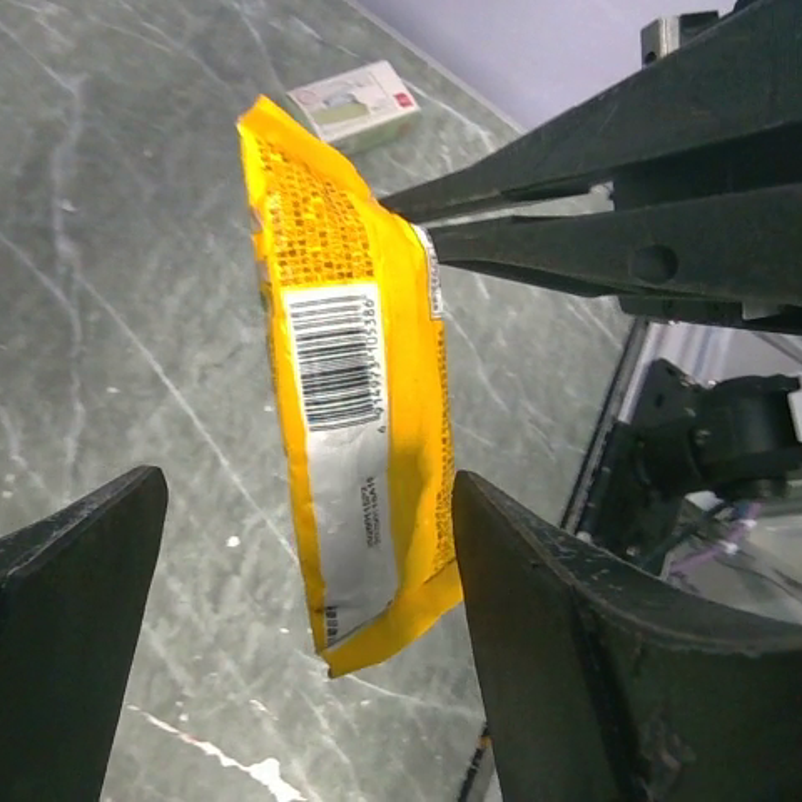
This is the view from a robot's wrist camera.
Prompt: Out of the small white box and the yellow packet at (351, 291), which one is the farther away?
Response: The small white box

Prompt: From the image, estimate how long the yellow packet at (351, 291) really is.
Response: 11.7 centimetres

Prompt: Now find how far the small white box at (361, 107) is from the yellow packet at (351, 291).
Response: 45.0 centimetres

